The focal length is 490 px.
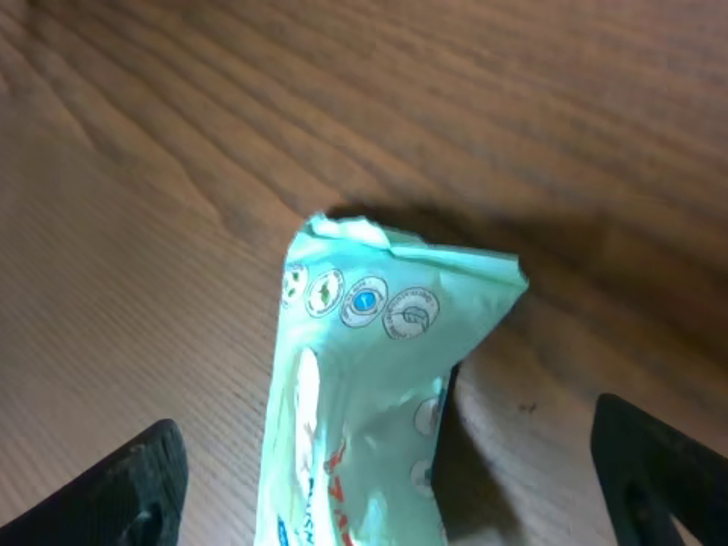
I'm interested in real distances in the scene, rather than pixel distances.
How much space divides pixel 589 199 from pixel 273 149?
111 millimetres

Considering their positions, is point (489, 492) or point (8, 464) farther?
point (8, 464)

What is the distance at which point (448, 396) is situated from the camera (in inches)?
5.92

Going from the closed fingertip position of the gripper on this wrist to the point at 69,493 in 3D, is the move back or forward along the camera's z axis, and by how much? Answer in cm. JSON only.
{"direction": "back", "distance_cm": 2.7}

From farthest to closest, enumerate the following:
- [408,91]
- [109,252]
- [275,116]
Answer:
1. [109,252]
2. [275,116]
3. [408,91]

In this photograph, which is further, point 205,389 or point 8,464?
point 8,464

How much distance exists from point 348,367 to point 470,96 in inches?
3.82

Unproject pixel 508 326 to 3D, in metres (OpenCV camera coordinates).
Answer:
(0.043, 0.016, 0.145)

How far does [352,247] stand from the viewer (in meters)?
0.125

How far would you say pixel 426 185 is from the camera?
0.522 ft

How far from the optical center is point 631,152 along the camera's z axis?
0.136m

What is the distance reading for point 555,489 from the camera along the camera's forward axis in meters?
0.136

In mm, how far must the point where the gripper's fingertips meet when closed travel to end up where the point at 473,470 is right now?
64

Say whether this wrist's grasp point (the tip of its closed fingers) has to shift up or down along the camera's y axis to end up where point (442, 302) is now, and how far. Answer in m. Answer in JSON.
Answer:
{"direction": "up", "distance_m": 0.028}

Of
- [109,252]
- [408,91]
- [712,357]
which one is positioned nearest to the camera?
[712,357]

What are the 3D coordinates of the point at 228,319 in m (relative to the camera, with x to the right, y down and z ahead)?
(-0.051, 0.017, 0.186)

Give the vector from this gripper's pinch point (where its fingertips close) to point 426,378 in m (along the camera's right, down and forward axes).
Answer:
(0.014, -0.009, 0.024)

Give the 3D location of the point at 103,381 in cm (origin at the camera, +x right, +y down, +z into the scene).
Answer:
(-11.0, 4.6, 20.8)

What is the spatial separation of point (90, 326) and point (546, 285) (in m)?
0.187

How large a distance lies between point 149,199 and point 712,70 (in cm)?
20.1

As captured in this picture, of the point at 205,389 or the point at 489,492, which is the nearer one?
the point at 489,492

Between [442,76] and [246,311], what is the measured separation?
10.7 centimetres

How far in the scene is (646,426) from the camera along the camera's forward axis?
78 millimetres

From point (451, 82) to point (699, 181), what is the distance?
0.255 ft

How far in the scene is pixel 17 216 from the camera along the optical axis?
24.0cm

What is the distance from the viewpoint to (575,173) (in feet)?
0.464

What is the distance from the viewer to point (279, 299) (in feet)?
0.582
